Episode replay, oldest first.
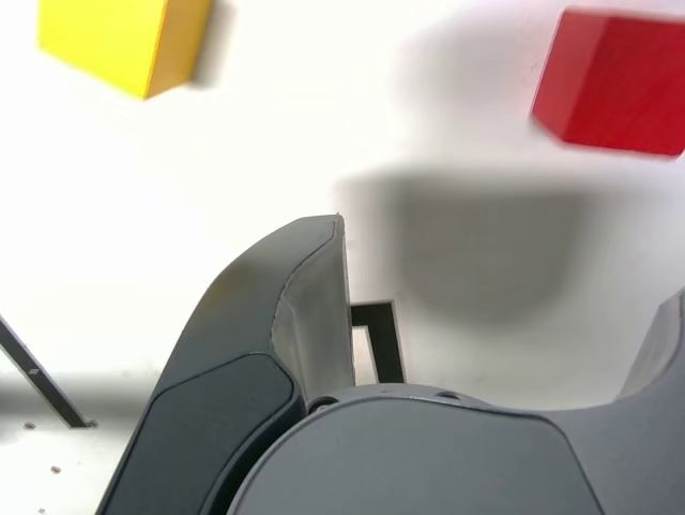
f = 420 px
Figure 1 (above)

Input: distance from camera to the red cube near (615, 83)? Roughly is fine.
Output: approx. 0.13 metres
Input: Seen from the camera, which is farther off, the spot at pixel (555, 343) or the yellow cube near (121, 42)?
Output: the spot at pixel (555, 343)
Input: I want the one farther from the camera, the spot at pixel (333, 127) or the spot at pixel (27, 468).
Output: the spot at pixel (27, 468)
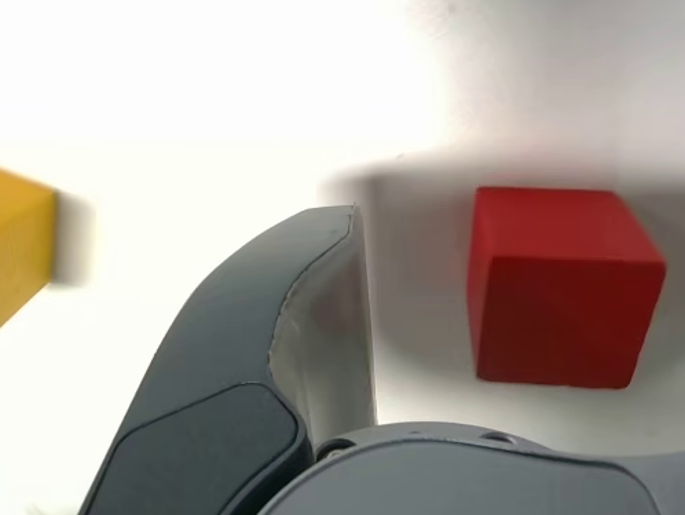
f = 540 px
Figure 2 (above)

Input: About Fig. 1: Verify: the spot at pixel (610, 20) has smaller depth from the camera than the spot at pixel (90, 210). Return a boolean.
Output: true
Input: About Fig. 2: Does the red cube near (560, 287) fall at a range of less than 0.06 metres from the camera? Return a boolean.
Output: false
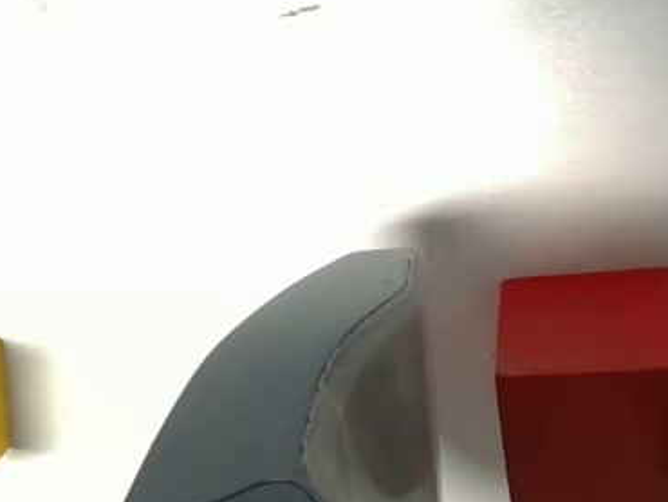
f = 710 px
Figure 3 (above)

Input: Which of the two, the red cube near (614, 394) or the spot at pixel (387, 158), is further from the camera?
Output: the spot at pixel (387, 158)
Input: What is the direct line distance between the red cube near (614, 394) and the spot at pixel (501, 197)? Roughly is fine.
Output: approx. 0.05 metres
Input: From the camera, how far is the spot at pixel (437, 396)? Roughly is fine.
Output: approx. 0.17 metres
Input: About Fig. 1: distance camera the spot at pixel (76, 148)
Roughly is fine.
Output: approx. 0.21 metres
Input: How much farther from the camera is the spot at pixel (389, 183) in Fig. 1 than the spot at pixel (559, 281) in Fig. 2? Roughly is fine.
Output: 0.07 metres
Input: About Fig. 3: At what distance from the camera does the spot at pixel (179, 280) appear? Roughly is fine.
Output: approx. 0.18 metres
